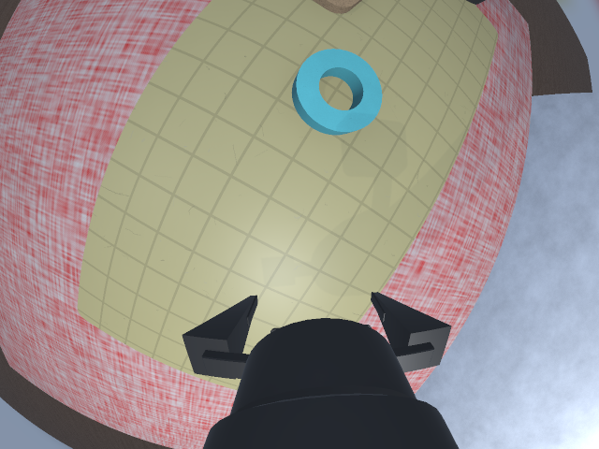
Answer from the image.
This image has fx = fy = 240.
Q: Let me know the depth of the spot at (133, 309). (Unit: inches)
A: about 6.7in
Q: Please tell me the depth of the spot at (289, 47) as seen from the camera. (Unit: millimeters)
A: about 145mm
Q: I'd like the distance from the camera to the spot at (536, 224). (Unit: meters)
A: about 0.330m
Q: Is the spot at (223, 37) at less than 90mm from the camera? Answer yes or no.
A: no
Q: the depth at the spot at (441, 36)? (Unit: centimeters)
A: about 15.8cm
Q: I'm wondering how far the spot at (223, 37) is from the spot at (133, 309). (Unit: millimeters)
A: about 236mm
